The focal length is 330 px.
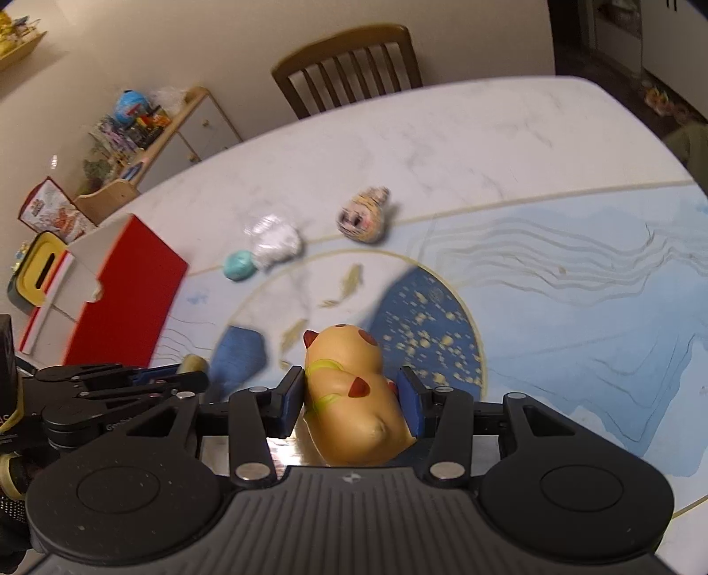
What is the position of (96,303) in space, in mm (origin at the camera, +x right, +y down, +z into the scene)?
(-266, 9, 270)

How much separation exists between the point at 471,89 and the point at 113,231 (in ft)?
1.808

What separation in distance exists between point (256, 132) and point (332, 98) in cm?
37.6

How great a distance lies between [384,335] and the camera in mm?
251

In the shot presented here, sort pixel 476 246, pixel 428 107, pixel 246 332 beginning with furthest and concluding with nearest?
pixel 428 107 > pixel 246 332 > pixel 476 246

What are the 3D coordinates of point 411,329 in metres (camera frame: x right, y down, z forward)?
(0.046, 0.026, 0.246)

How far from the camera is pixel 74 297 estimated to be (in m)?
0.434

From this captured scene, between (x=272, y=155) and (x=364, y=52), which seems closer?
(x=272, y=155)

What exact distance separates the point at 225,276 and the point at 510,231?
0.938ft

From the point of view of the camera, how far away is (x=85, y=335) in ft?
0.835

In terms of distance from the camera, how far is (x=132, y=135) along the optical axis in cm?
83.8

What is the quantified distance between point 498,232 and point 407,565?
273 mm

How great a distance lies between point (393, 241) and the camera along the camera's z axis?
29.8cm

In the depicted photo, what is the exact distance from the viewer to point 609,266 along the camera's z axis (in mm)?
207

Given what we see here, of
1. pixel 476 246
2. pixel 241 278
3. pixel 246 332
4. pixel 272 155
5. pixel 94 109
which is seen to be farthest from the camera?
pixel 94 109

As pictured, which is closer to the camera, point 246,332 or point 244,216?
point 246,332

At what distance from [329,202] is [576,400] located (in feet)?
1.010

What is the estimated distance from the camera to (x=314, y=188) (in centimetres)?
38.6

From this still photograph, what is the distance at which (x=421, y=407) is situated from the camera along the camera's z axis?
98mm

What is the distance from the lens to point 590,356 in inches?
7.20

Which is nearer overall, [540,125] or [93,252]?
[540,125]

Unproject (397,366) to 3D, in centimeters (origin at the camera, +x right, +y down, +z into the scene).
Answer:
(3.3, 5.1, 23.5)

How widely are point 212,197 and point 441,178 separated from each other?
354 mm
